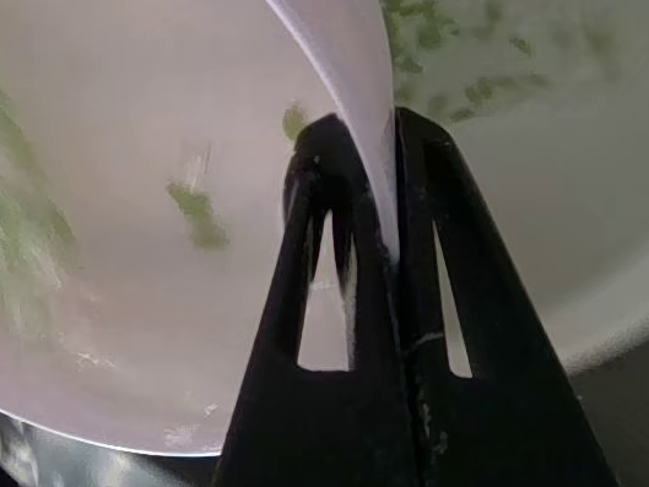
### What is the depth value of the spot at (22, 182)?
Approx. 199 mm

### what depth is the spot at (144, 324) at
Approx. 201 mm

### I want to know how far the spot at (130, 320) is from the camera.
Approx. 202 mm

### Need depth of the spot at (126, 277) from the camera.
Approx. 203 mm

### Tell me how far into the scene the spot at (207, 255) sits, measured from the camera.
Approx. 199 mm

### Distance of the spot at (187, 328) from the lens?
Approx. 198 mm

